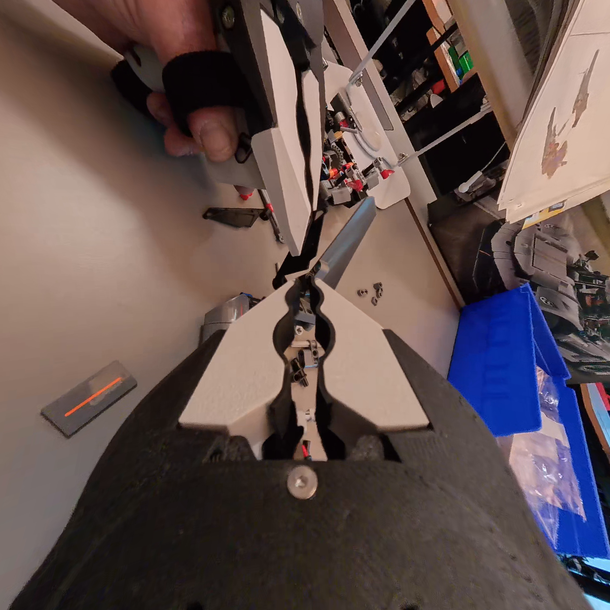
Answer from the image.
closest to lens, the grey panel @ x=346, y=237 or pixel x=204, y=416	Pixel x=204, y=416
